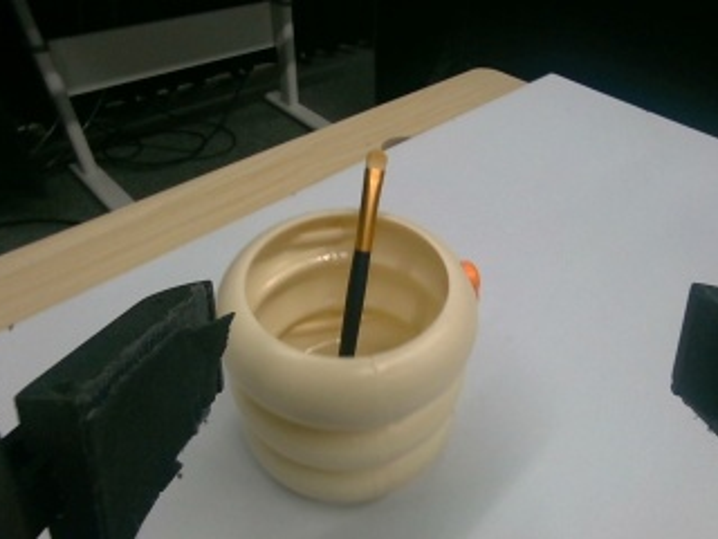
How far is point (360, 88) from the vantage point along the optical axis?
2090 millimetres

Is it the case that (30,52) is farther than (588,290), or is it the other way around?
(30,52)

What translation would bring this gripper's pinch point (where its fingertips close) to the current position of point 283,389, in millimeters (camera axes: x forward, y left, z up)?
(57, 45, -33)

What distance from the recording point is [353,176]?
1.371ft

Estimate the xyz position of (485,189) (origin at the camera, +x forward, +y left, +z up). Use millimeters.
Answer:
(404, -108, 67)

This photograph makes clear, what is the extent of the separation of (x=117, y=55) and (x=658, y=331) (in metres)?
1.639

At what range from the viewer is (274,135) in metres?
1.802

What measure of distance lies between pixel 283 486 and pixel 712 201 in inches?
16.36

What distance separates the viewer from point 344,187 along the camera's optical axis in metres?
0.407

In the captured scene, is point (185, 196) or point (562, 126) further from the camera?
point (562, 126)

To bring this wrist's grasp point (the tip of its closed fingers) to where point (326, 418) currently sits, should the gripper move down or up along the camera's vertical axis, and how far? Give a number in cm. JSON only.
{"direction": "down", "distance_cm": 4.5}

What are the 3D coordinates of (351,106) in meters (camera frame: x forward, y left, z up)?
(1.968, 0.028, 0.655)

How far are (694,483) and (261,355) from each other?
225 millimetres

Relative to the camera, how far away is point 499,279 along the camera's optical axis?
0.330 meters

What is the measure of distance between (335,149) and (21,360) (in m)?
0.310

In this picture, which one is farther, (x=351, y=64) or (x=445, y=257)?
(x=351, y=64)

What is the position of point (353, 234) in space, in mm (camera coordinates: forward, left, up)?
(230, 2, 16)

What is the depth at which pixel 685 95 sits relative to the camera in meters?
0.868

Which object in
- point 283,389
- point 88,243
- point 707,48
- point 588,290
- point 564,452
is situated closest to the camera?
point 283,389

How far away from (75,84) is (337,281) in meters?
1.566

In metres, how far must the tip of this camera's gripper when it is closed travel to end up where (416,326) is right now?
0.143

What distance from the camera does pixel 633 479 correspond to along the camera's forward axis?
0.232 metres

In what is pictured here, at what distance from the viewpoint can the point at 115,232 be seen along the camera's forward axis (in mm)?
392

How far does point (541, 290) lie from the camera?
32.3 centimetres

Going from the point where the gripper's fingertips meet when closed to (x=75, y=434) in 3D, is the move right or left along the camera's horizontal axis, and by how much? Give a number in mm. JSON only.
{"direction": "left", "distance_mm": 53}

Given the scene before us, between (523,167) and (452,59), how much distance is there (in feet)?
4.133

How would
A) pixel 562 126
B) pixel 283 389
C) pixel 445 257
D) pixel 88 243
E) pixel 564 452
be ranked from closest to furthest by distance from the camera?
pixel 283 389 < pixel 445 257 < pixel 564 452 < pixel 88 243 < pixel 562 126
